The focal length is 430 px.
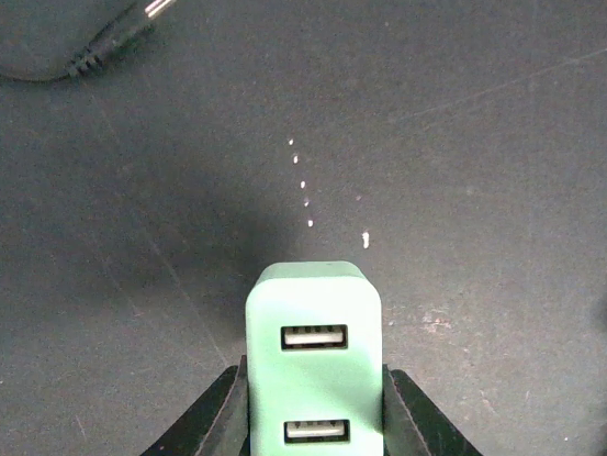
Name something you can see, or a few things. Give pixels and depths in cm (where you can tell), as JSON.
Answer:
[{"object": "green two-port plug", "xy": [314, 371], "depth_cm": 8.1}, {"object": "black cable", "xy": [105, 42]}]

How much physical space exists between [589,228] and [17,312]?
208 mm

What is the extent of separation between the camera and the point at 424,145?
0.15 meters

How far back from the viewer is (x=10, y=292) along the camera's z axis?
4.89 inches

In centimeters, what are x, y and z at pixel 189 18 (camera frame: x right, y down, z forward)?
(-3.4, -6.2, 13.0)

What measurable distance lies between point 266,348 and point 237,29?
9.9 centimetres

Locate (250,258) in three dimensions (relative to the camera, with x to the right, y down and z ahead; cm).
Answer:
(-1.7, 1.0, 14.0)

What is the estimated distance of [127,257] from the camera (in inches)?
5.17

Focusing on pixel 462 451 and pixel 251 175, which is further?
pixel 251 175

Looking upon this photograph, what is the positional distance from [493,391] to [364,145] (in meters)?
0.11

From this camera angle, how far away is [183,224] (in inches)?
5.29

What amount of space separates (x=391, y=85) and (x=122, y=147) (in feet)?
0.29

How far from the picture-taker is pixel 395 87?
0.15 meters

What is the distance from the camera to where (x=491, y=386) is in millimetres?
169

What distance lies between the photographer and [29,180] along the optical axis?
0.404 feet

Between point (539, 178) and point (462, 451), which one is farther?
point (539, 178)

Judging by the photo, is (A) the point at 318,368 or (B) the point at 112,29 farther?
(B) the point at 112,29

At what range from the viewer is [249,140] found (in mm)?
137
